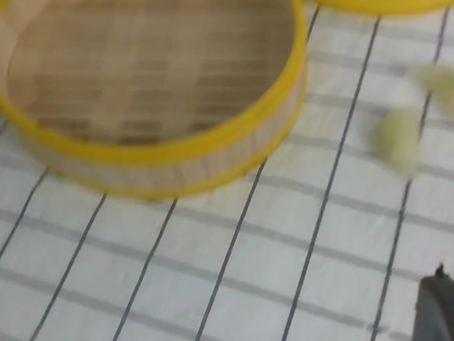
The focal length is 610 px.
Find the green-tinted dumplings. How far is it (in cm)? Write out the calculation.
Pixel: (399, 134)
Edge pixels: (394, 109), (394, 171)
Apparent size = 171 - 109 = 62 px
Physical size ~ 4.2 cm
Distance = focal length * physical size / apparent size = 610 * 4.2 / 62 = 41.3 cm
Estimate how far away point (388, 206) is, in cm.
39.8
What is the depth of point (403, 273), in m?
0.373
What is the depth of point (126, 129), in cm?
41.7
